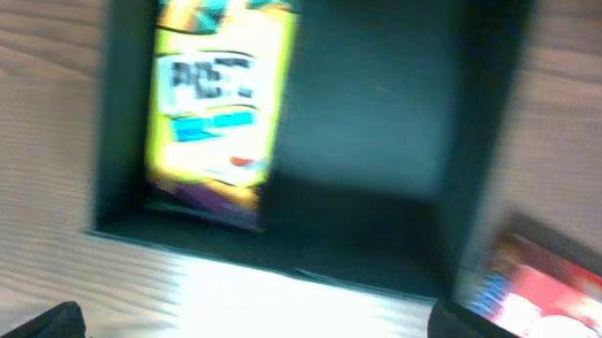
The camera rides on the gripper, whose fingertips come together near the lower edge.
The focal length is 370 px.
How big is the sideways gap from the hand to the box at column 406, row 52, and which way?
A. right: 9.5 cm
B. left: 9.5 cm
A
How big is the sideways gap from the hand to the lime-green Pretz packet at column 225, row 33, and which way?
Left: 1.6 cm.
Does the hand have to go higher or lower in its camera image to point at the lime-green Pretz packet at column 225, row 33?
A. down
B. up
B
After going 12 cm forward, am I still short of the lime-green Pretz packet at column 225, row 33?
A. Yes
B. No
A
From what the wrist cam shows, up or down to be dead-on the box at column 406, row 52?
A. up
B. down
A
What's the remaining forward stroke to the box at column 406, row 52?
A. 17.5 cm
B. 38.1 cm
A
